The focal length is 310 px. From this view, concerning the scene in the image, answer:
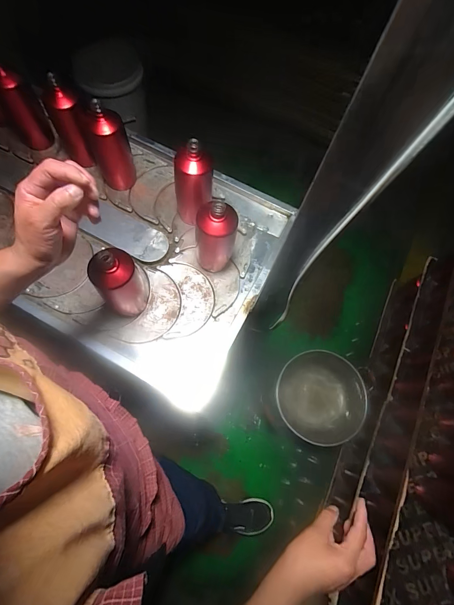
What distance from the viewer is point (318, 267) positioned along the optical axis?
1406 millimetres

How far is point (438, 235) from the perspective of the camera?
55.12 inches

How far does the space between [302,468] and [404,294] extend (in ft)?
2.983

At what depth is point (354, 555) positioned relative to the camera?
0.377 meters

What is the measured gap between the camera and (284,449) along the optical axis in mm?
1336

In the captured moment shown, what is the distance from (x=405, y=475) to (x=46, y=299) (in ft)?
3.008

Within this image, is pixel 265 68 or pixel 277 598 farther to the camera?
pixel 265 68

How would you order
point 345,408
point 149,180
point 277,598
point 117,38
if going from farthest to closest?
point 117,38
point 345,408
point 149,180
point 277,598

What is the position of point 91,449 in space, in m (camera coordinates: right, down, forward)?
(-0.106, 0.115, 0.245)

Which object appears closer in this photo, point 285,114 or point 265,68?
point 265,68

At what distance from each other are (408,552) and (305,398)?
1.830 ft

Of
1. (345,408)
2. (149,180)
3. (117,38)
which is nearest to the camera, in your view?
(149,180)

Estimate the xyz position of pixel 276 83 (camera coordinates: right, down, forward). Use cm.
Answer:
(24.1, -107.4, 153.8)

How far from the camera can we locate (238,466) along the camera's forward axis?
1203 millimetres

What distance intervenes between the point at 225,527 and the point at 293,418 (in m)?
0.428

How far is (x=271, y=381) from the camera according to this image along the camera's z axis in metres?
1.311

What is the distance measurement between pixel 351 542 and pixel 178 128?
204.9 centimetres

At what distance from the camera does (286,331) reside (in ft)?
4.500

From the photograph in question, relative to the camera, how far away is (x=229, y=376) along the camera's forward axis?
1322mm

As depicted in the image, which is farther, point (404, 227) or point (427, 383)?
point (404, 227)

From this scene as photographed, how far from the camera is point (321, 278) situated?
1.447m

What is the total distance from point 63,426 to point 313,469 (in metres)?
1.440

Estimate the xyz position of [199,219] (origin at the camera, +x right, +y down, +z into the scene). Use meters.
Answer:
(-0.050, -0.151, 0.572)
